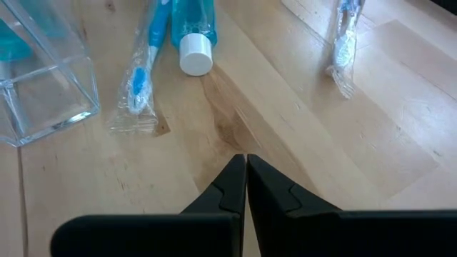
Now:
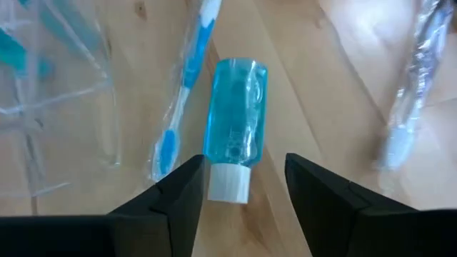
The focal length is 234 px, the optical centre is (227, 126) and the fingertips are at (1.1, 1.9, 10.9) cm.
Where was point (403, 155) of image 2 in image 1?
[350, 56]
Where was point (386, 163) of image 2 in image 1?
[336, 64]
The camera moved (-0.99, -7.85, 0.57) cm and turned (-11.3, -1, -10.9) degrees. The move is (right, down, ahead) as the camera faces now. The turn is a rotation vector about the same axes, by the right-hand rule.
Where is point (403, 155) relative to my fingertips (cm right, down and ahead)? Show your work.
Same point in image 1: (350, 56)
Lens distortion: small
Without the rotation = (350, 56) rotated by (11.3, 1, 10.9) degrees = (381, 29)
Shift in y = 29 − 155 = -126 px
Pixels from centre = 29 − 126 = -97 px
Depth = (focal length × move down − pixels from centre × move ahead) / shift = (234 × (-7.85) − (-97) × 0.57) / (-126) = (-1836.9 − (-55.29)) / (-126) = -1781.61 / (-126) = 14.1 cm
Right of the camera ≈ 10.8 cm
Down from the camera ≈ 1.8 cm
From the fingertips = (right, down, depth) − fingertips = (10.8, 1.8, 14.1) − (1.1, 1.9, 10.9) = (9.7, -0.1, 3.2) cm
Is that point where the fingertips would close? no
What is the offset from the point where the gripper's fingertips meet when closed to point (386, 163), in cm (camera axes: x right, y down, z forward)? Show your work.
Same point in image 1: (336, 64)
Lens distortion: small
Without the rotation = (336, 64) rotated by (11.3, 1, 10.9) degrees = (364, 35)
Shift in y = 35 − 163 = -128 px
Pixels from centre = 35 − 126 = -91 px
Depth = (focal length × move down − pixels from centre × move ahead) / shift = (234 × (-7.85) − (-91) × 0.57) / (-128) = (-1836.9 − (-51.87)) / (-128) = -1785.03 / (-128) = 13.9 cm
Right of the camera ≈ 9.6 cm
Down from the camera ≈ 2.2 cm
From the fingertips = (right, down, depth) − fingertips = (9.6, 2.2, 13.9) − (1.1, 1.9, 10.9) = (8.5, 0.3, 3.0) cm
Is that point where the fingertips would close? no
